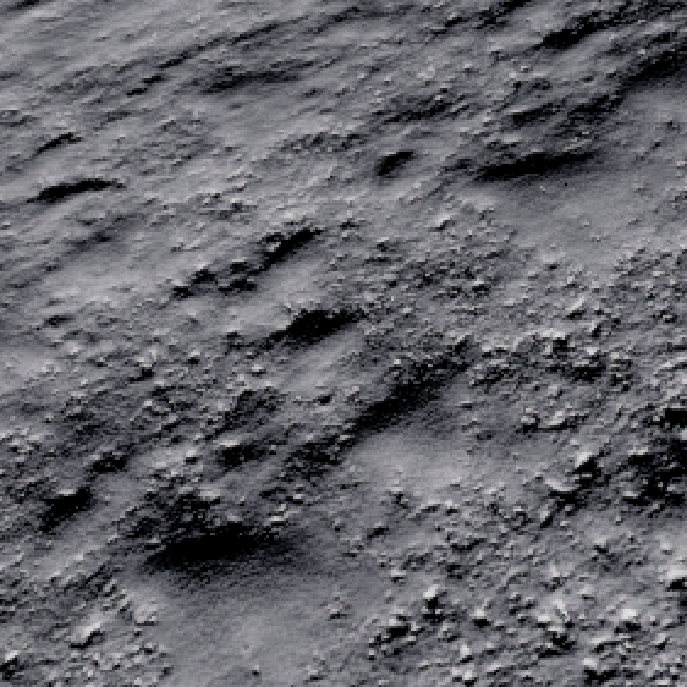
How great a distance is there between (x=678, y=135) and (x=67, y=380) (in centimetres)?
579

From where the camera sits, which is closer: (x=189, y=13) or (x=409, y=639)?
(x=409, y=639)

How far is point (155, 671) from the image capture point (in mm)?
5474

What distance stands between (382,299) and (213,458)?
1824 mm

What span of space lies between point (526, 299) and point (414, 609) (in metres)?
2.50

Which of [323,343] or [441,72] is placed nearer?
[323,343]

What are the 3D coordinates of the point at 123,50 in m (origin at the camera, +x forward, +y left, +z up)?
(10.97, 2.84, 3.98)

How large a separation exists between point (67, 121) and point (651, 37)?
7.04m

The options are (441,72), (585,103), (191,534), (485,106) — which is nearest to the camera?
(191,534)

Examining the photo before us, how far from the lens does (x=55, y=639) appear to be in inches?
232

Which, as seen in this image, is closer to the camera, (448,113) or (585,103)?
(585,103)

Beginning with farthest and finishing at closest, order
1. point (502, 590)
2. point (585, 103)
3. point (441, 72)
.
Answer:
1. point (441, 72)
2. point (585, 103)
3. point (502, 590)

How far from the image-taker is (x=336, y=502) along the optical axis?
18.7 feet

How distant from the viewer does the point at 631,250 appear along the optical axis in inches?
236

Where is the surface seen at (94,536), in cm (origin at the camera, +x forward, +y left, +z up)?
(628, 175, -140)

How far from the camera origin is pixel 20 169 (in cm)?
980

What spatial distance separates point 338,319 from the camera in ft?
21.9

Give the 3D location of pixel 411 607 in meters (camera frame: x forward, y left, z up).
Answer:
(5.05, -0.48, -1.65)

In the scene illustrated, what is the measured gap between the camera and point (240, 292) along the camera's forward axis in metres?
7.28

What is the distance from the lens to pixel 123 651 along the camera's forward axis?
5.64 m

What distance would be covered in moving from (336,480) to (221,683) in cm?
144

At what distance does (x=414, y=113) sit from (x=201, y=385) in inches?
138

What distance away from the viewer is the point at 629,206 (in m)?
6.25
